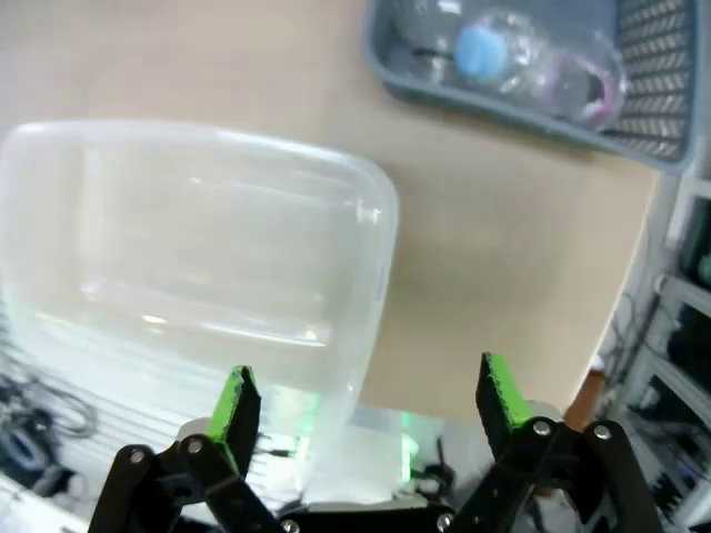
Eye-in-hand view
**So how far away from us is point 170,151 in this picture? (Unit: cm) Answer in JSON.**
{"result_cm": 33.1}

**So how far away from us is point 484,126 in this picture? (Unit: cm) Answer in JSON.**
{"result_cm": 31.7}

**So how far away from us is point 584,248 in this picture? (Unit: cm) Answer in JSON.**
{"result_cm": 34.1}

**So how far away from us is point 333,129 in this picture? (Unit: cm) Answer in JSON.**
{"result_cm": 32.4}

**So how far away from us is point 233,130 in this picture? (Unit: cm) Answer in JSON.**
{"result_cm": 32.6}

